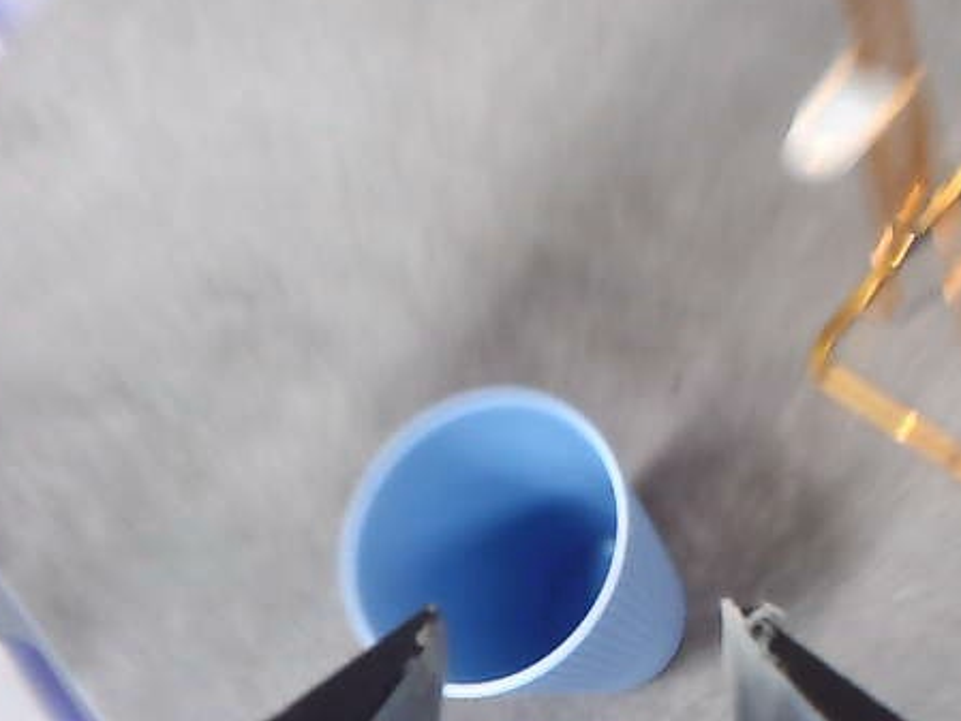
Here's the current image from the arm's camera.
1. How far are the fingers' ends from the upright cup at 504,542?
~7.5 in
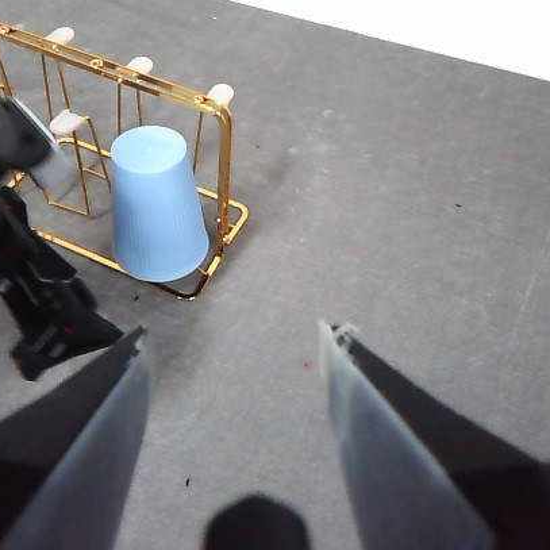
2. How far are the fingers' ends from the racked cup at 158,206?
~12.6 in
